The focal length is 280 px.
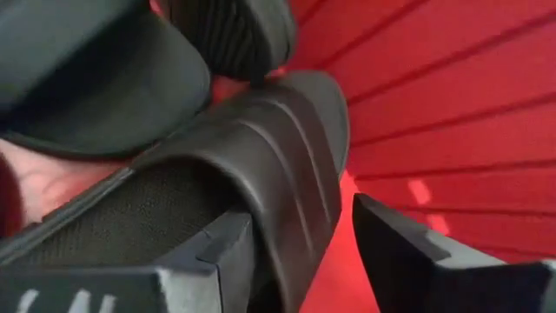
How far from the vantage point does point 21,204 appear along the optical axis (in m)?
0.136

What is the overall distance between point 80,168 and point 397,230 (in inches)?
6.14

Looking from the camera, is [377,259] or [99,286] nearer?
[99,286]

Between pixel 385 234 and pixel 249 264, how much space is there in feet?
0.134

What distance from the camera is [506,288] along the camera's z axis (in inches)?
1.67

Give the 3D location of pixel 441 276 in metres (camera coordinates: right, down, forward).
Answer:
(0.032, 0.024, 0.057)

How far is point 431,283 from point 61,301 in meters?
0.066

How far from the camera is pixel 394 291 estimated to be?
0.076 metres

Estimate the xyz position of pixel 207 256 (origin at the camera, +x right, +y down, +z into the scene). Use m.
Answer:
(-0.017, 0.022, 0.062)

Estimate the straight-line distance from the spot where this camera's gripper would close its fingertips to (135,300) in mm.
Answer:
77

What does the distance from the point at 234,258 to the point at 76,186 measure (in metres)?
0.123

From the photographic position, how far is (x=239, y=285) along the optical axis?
0.250 ft

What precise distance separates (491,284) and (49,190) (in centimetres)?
17.9

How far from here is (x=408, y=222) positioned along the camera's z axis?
80 millimetres

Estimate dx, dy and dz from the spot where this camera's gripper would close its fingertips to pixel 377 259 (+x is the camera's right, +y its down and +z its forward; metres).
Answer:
(0.018, 0.012, -0.023)

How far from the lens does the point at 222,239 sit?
0.231 ft

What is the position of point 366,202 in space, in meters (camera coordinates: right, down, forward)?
(0.028, 0.015, 0.098)

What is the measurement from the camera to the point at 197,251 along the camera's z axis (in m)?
0.065

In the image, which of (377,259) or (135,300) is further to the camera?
(377,259)

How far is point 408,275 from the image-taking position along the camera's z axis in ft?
0.225

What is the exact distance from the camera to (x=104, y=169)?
15.3cm
